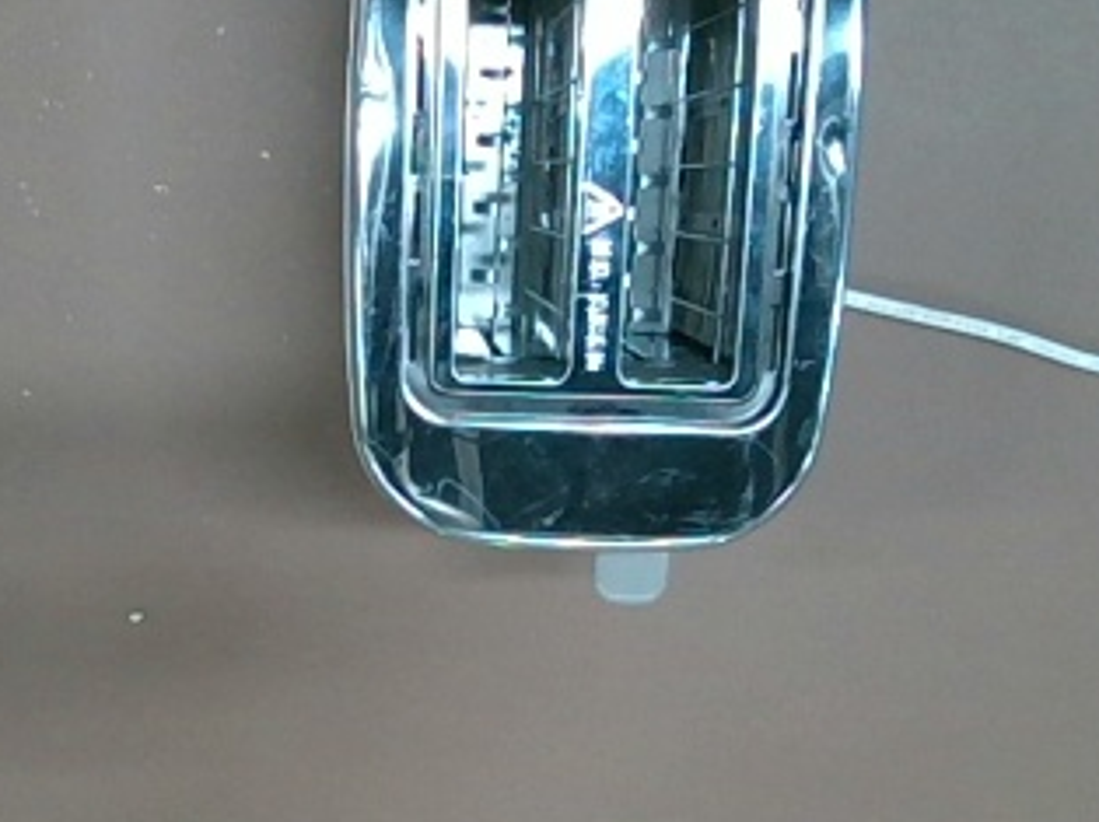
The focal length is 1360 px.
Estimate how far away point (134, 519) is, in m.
0.618
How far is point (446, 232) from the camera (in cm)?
41.8
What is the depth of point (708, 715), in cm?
63.0
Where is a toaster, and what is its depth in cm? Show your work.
Position in the image: (614, 131)
Edge pixels: (347, 137), (858, 141)
Span in the image = sqrt((858 - 347)^2 + (141 - 137)^2) = 511 px
True span ≈ 15.5 cm
Depth = focal length * true span / span in the image = 1360 * 15.5 / 511 = 41.3 cm
